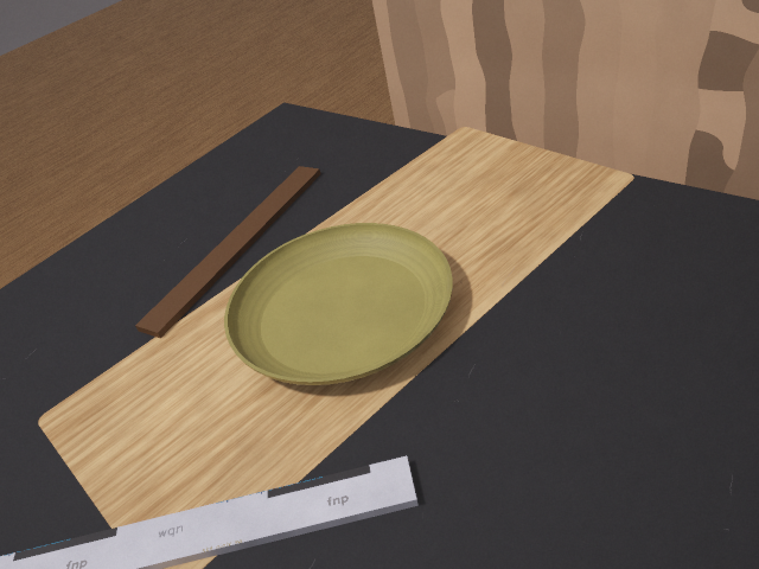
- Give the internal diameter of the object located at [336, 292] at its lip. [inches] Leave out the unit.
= 7.3
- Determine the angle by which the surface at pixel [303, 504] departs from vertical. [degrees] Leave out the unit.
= 90
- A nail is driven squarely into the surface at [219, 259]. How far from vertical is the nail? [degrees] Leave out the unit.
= 1
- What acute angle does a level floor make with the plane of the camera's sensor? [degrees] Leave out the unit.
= 50
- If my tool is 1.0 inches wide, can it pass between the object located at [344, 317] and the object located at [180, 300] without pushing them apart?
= yes
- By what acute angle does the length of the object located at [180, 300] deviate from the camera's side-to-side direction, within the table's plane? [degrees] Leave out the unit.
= 61
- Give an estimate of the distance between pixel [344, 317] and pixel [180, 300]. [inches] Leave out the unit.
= 6.3
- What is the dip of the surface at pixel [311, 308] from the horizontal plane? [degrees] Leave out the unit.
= 0
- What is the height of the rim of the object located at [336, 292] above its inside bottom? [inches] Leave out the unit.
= 0.8
